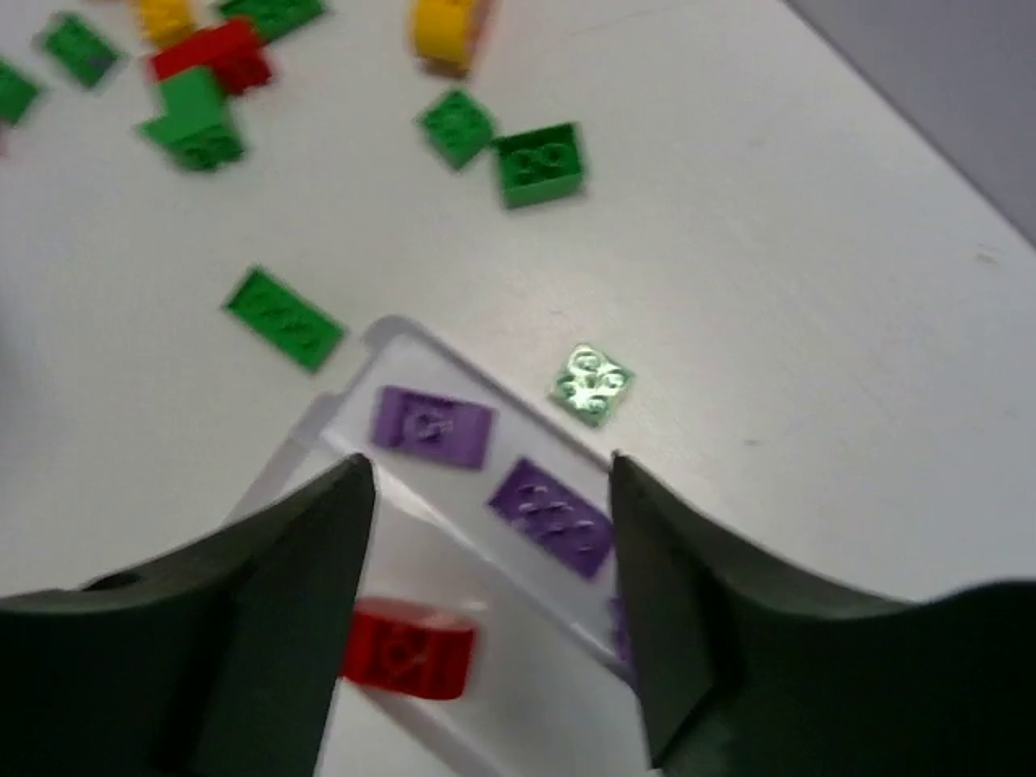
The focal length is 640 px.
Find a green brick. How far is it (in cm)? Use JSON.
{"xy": [297, 327], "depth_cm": 35.3}
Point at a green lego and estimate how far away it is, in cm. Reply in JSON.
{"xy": [541, 165], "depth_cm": 34.1}
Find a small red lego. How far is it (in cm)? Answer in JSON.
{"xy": [408, 648], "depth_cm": 29.0}
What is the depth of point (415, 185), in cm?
36.7
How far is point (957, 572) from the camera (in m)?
0.31
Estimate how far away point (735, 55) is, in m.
0.36
